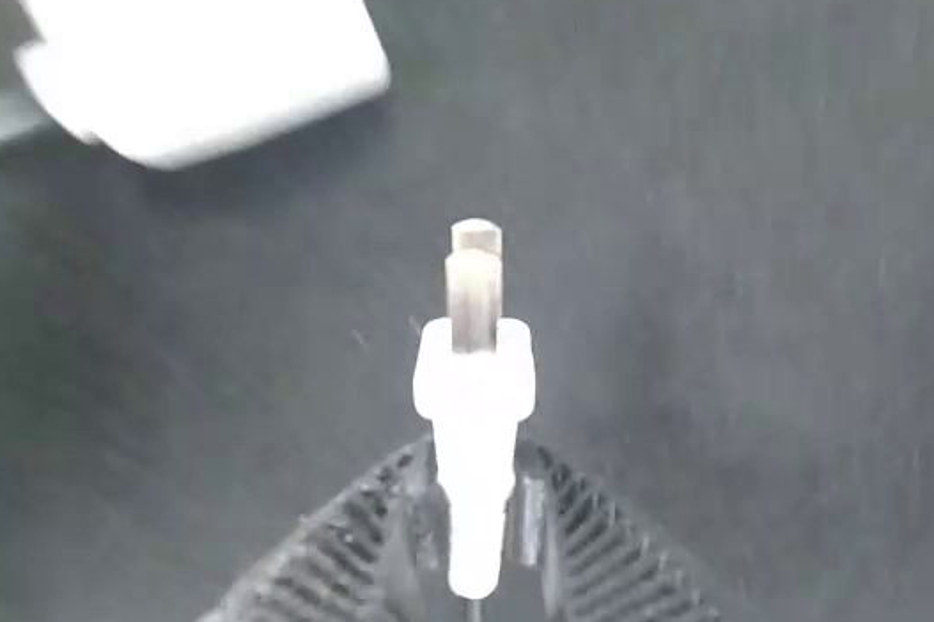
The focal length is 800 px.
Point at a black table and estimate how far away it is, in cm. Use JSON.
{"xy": [826, 211], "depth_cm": 16.2}
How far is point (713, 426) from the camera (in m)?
0.166
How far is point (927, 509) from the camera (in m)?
0.174
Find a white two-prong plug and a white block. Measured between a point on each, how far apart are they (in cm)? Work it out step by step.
White two-prong plug: at (474, 383), depth: about 11.1 cm
White block: at (197, 45), depth: about 12.9 cm
Gap in the image plane: about 7.0 cm
Depth gap = 12.9 - 11.1 = 1.8 cm
Straight-line distance = sqrt(gap in the image plane^2 + depth gap^2) = sqrt(7.0^2 + 1.8^2) = 7.2 cm
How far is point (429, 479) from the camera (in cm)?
11.7
